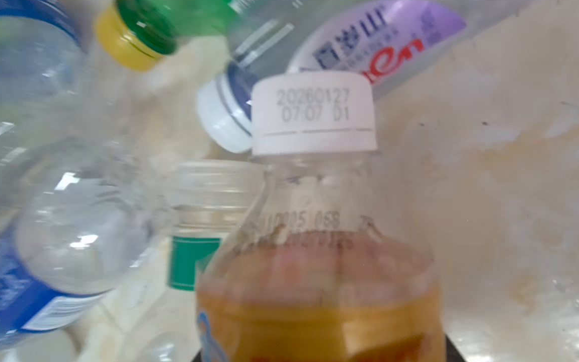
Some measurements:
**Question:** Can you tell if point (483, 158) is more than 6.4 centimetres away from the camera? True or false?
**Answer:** true

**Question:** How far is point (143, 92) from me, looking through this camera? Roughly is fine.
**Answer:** 20 centimetres

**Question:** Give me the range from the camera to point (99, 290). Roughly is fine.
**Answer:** 17 centimetres

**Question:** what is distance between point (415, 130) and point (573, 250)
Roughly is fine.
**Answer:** 7 centimetres

